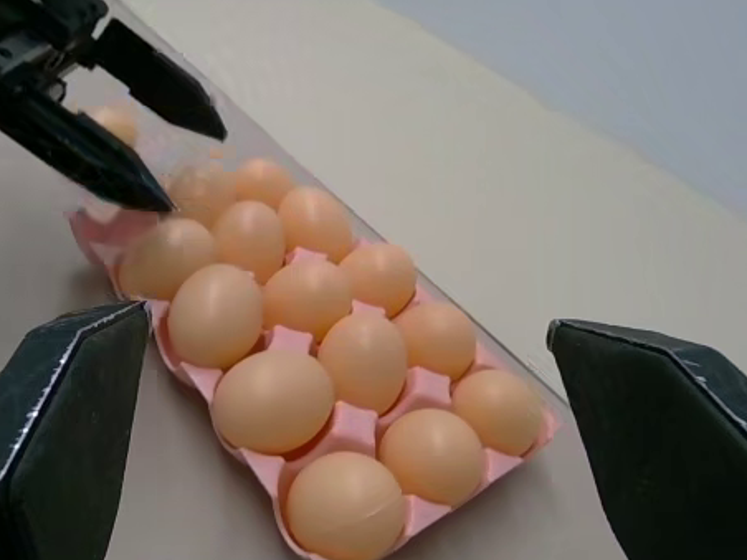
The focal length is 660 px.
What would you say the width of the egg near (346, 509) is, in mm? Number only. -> 41
